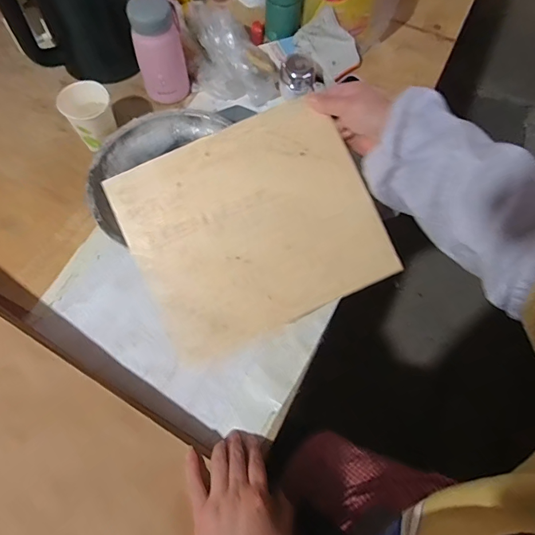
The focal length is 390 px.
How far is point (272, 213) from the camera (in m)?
0.447
